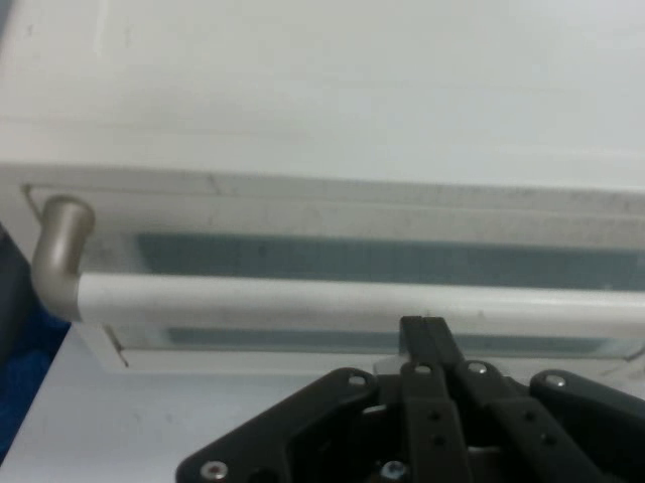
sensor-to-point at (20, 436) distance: 19.7 in
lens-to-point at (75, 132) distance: 10.1 in
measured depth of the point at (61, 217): 10.2 in
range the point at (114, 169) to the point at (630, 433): 8.1 in
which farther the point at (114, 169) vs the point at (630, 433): The point at (114, 169)
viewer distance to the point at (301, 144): 10.4 in
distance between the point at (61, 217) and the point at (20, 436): 12.8 in
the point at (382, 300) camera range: 10.3 in
